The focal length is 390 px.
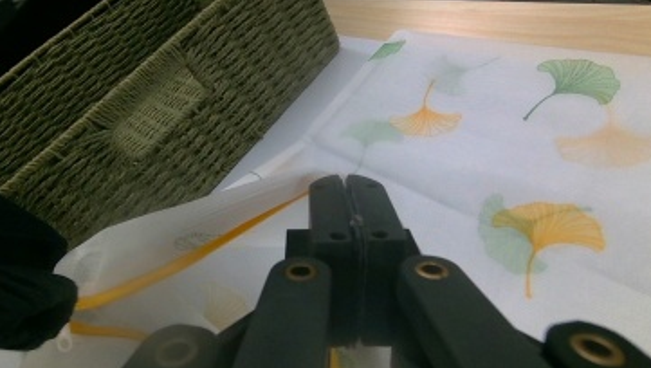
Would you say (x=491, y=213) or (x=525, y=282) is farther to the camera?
(x=491, y=213)

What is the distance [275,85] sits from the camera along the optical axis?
0.369 metres

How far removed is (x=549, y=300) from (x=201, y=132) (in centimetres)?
27.4

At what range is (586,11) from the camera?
0.324m

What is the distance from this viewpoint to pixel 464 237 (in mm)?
242

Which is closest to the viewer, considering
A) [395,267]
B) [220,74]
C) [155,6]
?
[395,267]

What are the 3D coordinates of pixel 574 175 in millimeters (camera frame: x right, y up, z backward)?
(149, 5, -240)

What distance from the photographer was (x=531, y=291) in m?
0.211

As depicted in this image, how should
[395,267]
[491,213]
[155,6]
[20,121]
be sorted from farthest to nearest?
[155,6], [20,121], [491,213], [395,267]

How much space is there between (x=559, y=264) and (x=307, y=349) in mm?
205

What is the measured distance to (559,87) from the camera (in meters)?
0.280

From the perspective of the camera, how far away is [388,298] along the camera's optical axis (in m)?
0.083

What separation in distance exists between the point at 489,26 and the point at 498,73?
81 mm

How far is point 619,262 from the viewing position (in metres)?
0.204

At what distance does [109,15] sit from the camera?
46.2cm

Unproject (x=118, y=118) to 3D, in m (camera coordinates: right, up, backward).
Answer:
(-0.152, 0.048, -0.279)

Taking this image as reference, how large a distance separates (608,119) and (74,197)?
364 mm

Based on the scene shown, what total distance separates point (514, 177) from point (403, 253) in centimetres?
20.1

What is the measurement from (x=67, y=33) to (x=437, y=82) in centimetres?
41.4

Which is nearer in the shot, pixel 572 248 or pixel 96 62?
pixel 572 248

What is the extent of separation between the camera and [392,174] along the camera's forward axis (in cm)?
29.1

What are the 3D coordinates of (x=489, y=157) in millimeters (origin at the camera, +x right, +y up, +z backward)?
(111, 18, -269)

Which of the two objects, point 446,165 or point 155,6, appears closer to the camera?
point 446,165
